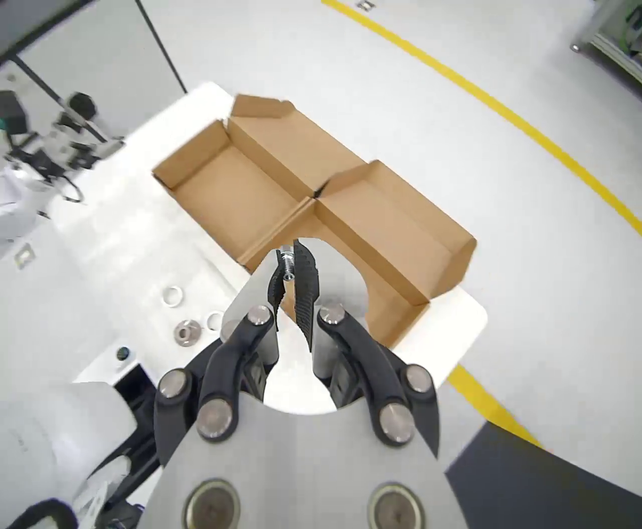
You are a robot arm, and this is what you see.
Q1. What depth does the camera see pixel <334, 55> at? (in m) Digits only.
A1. 1.633

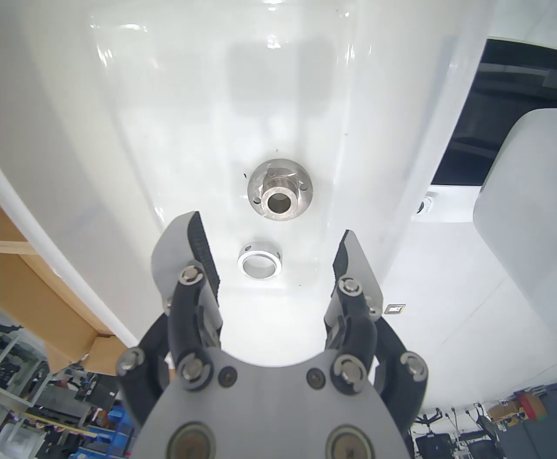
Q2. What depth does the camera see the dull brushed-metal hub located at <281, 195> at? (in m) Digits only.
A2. 0.169

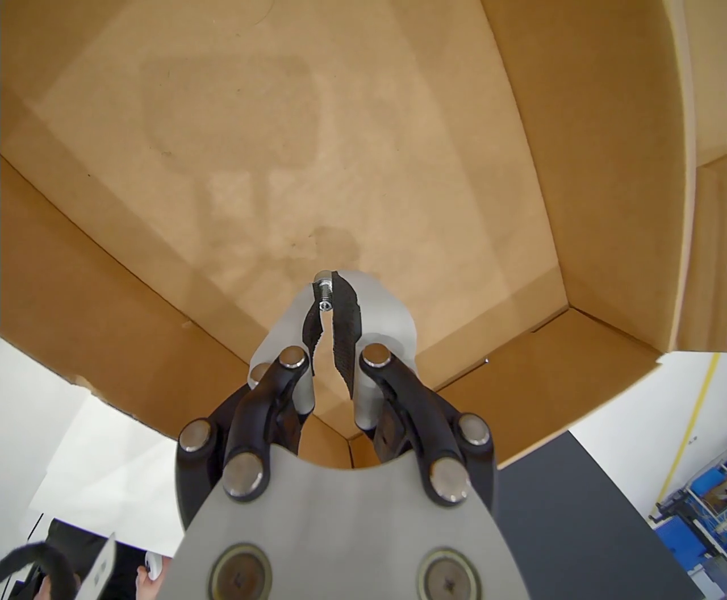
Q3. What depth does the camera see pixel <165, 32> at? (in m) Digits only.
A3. 0.095

